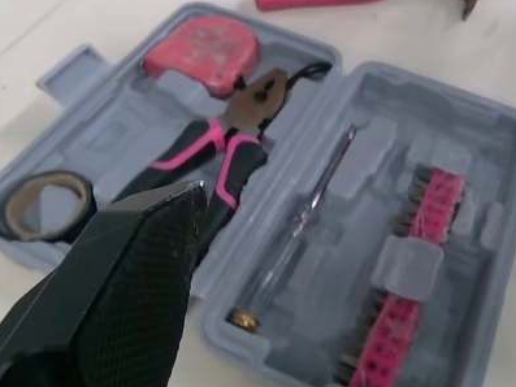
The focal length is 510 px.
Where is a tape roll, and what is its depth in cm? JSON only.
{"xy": [13, 227], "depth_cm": 24.0}
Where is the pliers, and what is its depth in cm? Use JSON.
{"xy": [235, 130], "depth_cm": 28.6}
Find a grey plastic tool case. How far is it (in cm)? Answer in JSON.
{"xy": [415, 121], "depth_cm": 30.2}
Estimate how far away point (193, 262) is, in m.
0.093
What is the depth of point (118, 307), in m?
0.064
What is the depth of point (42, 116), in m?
0.296
